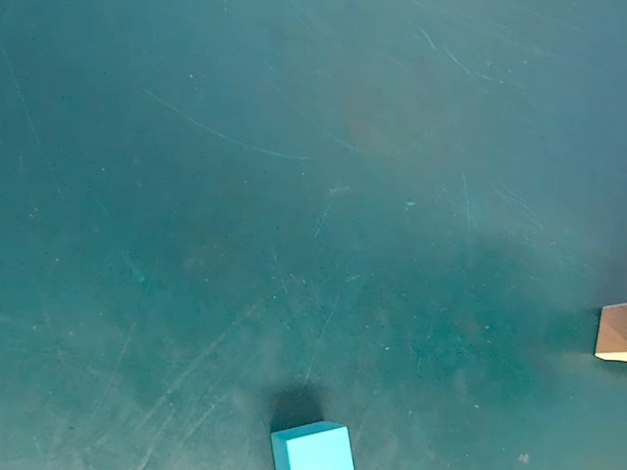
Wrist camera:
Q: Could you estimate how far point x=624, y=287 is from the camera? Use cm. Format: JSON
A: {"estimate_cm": 33.6}
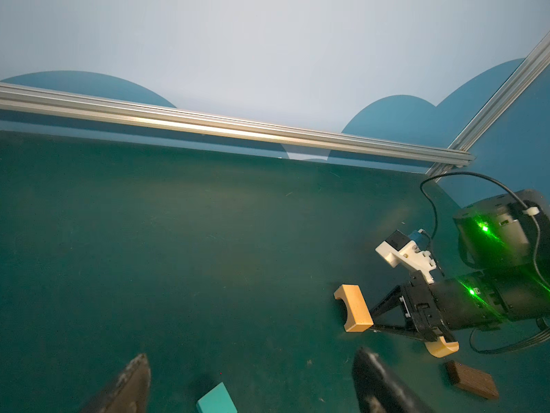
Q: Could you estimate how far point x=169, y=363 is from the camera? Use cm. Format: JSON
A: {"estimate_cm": 23.7}
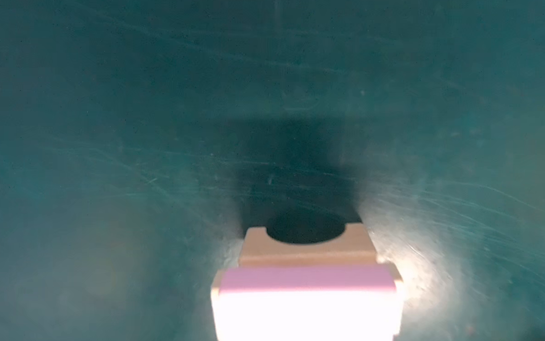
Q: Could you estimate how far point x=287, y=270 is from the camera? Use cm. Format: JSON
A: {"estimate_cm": 10.9}
